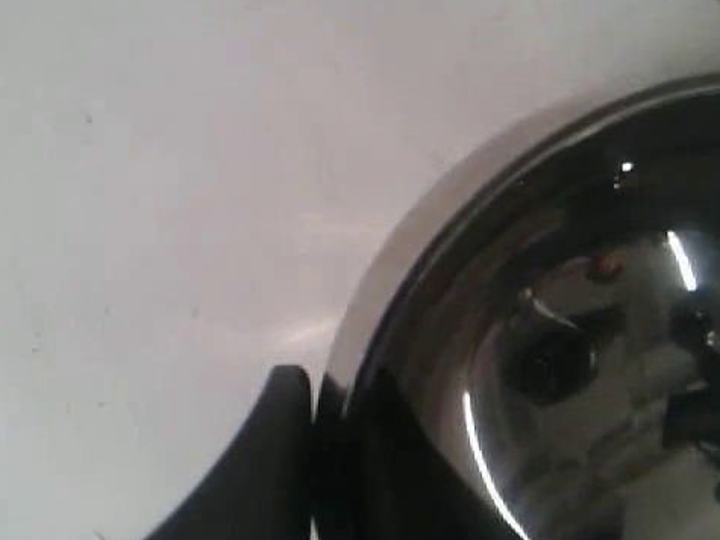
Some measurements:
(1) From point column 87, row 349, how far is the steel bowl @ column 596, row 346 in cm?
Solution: 9.6 cm
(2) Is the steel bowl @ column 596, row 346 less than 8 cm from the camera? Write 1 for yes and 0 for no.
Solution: 0
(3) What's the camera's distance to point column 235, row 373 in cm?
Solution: 15.2 cm
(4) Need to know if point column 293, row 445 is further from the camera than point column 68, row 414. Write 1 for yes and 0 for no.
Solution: 0
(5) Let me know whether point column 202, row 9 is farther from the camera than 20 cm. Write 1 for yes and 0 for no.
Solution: 0
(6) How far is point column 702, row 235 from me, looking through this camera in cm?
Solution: 14.1 cm
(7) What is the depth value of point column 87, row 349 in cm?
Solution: 14.5 cm
